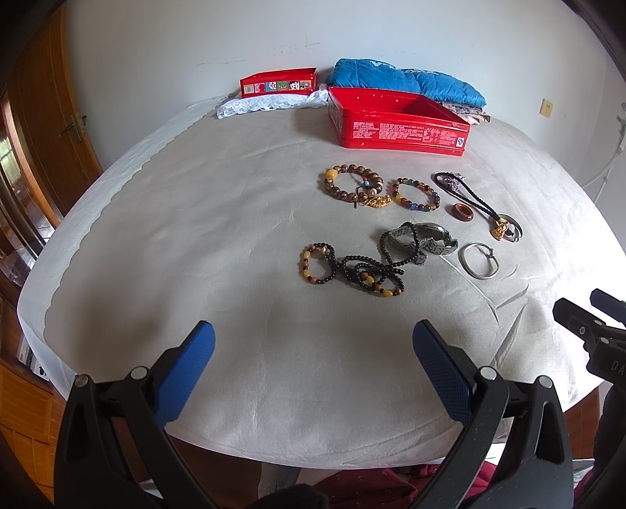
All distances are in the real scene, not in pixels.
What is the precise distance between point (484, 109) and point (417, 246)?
1023 millimetres

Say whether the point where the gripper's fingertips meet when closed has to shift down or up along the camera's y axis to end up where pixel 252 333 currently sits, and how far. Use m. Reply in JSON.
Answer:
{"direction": "down", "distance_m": 0.023}

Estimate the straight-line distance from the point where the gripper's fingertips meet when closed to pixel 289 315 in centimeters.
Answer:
5.7

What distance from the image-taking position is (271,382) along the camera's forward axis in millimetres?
151

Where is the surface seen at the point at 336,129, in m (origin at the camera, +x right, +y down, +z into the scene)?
(0.041, -0.235, 0.397)

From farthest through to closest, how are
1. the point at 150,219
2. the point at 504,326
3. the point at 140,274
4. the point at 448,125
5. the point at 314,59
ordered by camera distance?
the point at 314,59 → the point at 448,125 → the point at 150,219 → the point at 140,274 → the point at 504,326

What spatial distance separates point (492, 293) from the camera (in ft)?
0.60

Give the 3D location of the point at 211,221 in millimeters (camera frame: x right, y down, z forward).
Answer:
(-118, -41, 257)

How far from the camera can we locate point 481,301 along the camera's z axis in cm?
17.9

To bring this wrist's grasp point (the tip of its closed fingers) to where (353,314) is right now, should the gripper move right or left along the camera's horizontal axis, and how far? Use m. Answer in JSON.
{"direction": "right", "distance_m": 0.030}

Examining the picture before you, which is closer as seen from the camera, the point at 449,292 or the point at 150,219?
the point at 449,292

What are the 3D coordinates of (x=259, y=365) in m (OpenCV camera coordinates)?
(-0.040, 0.077, 0.158)

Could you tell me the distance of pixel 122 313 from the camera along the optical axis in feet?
0.59

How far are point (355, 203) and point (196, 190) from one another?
8.60 inches

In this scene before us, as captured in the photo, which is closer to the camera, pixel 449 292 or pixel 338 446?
pixel 338 446

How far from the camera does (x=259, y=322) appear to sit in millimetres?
180

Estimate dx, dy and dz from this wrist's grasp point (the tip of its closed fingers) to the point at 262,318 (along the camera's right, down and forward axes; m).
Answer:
(-0.040, 0.013, 0.052)

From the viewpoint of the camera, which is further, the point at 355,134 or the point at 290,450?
the point at 355,134

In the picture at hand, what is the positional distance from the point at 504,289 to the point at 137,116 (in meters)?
1.44

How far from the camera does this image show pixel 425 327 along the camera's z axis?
0.10 m

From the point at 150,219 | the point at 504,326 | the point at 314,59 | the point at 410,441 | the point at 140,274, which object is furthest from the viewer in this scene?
the point at 314,59

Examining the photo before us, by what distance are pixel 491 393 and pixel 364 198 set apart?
245 millimetres

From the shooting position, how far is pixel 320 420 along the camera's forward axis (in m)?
0.13

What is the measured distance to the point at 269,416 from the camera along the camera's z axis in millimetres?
135

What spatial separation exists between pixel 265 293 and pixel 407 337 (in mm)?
120

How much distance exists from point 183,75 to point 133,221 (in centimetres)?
88.0

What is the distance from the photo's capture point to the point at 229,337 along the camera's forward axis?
0.563 feet
